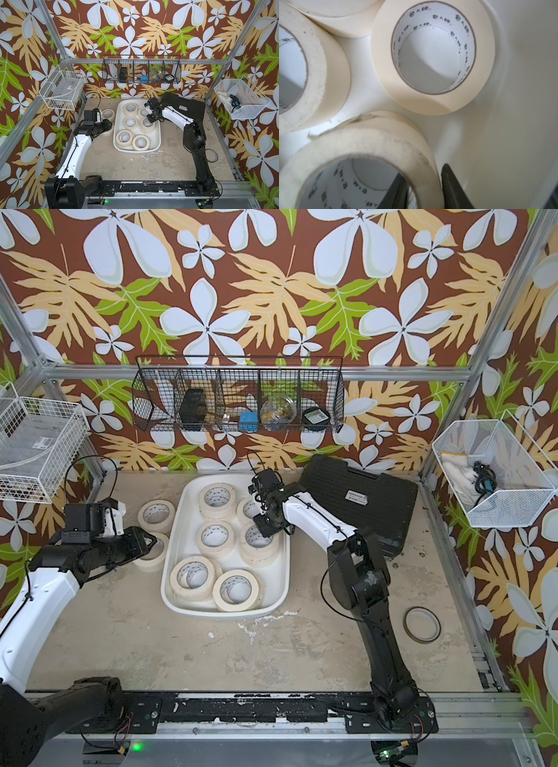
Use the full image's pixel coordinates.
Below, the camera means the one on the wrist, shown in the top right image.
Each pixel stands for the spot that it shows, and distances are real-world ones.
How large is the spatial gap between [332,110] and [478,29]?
0.561ft

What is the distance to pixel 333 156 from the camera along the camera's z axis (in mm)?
72

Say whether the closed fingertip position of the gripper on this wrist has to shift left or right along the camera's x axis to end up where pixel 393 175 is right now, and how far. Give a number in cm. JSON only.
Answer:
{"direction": "left", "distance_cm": 3.7}

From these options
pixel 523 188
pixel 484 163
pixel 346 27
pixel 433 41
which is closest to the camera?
pixel 523 188

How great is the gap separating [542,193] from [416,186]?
0.071 metres

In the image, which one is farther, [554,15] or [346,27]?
[346,27]

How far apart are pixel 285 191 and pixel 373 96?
97 millimetres

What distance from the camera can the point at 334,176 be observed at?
112 millimetres

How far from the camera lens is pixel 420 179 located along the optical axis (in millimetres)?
71

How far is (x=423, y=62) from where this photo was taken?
5.70 inches

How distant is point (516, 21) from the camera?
115 millimetres

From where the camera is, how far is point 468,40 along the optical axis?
119 mm

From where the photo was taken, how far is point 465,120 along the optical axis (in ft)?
0.478

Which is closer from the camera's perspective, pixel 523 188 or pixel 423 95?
pixel 523 188

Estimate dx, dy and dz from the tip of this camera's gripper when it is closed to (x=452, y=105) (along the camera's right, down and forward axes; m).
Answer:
(0.028, -0.049, 0.019)

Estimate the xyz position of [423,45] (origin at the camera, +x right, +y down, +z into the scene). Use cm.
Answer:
(0.7, -6.8, 14.4)

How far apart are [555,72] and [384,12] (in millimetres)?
145

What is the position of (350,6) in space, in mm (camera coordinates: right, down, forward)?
(-56, -76, 100)

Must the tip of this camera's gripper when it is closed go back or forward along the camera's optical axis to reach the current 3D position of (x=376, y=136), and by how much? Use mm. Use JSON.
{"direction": "back", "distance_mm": 23}

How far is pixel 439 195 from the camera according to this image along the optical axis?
71mm

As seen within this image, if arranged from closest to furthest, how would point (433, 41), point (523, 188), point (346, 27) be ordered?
point (523, 188), point (346, 27), point (433, 41)

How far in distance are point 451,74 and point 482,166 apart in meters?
0.098

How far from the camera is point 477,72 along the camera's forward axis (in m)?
0.111

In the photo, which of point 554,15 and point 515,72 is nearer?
point 554,15

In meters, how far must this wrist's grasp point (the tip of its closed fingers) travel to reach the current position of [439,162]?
0.063

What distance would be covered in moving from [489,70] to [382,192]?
18.2 centimetres

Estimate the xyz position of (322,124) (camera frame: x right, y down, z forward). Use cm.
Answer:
(-11.7, 2.3, 15.0)
